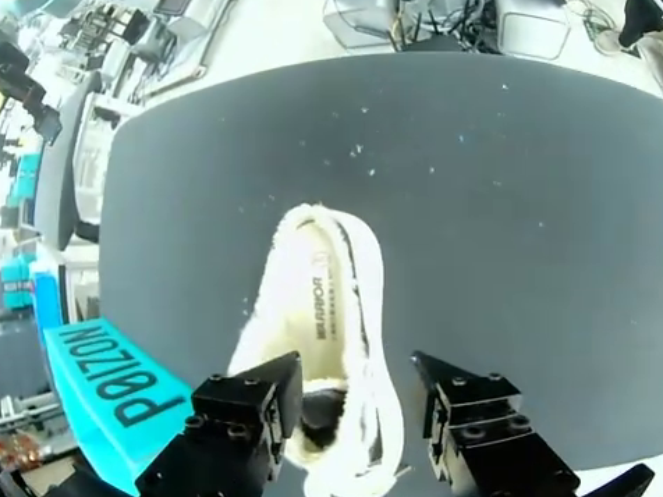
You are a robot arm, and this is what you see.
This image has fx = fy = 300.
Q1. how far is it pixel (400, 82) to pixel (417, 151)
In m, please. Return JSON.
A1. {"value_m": 0.068}

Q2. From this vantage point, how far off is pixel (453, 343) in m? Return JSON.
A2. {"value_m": 0.208}

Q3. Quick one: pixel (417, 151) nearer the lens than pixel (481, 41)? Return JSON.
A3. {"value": true}

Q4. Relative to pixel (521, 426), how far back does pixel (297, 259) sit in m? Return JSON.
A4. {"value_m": 0.155}

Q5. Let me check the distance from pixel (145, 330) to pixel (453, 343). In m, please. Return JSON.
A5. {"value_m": 0.441}

